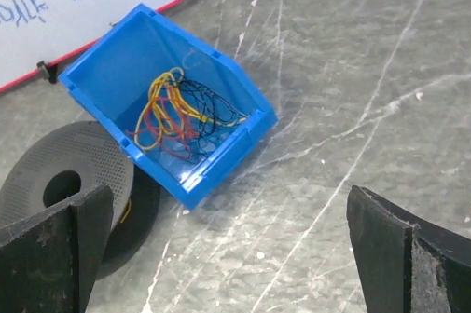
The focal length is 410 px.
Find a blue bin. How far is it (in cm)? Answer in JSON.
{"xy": [145, 47], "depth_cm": 58.1}
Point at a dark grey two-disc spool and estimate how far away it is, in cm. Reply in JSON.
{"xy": [76, 159], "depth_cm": 51.1}
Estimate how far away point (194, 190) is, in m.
0.45
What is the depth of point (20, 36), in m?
0.67
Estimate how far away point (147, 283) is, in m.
0.47
